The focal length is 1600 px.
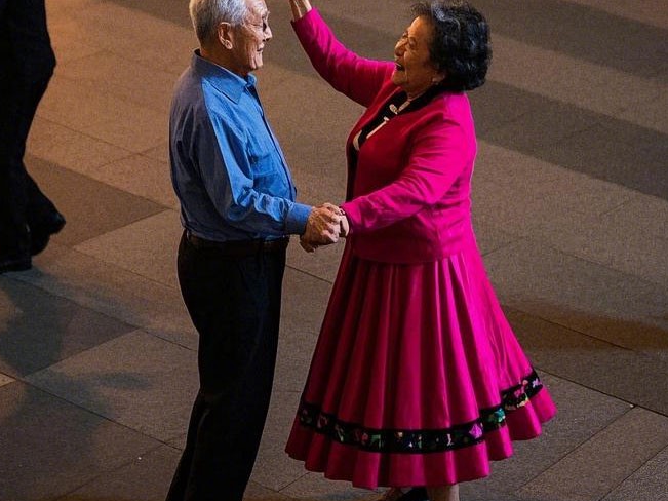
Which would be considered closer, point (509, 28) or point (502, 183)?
point (502, 183)

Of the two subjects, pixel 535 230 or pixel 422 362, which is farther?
pixel 535 230

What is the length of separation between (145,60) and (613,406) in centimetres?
412

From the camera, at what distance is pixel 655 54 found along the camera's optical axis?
9624mm

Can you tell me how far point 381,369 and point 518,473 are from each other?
3.43 ft

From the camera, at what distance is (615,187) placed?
7.87 m

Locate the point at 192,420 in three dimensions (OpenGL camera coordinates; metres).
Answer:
(-0.43, -0.52, -4.87)

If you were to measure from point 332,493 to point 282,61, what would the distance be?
4224 mm

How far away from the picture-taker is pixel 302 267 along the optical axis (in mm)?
6982

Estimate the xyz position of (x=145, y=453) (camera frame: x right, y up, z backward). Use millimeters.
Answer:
(-658, -706, -5576)

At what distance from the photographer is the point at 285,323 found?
6.52 m

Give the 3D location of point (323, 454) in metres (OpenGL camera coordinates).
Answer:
(-0.03, -0.62, -4.90)

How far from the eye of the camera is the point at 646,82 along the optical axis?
362 inches

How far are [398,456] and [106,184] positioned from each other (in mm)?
3283

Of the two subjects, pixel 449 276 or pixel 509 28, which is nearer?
pixel 449 276

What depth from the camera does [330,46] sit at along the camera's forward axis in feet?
17.0

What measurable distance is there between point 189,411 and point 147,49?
12.8ft

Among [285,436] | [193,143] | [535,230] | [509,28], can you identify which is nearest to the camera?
[193,143]

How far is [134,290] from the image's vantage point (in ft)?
22.1

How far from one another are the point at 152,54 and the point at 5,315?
3.07m

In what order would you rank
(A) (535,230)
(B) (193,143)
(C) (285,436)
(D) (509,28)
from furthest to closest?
(D) (509,28), (A) (535,230), (C) (285,436), (B) (193,143)

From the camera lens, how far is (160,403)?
19.3 feet

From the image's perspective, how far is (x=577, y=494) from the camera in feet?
17.9
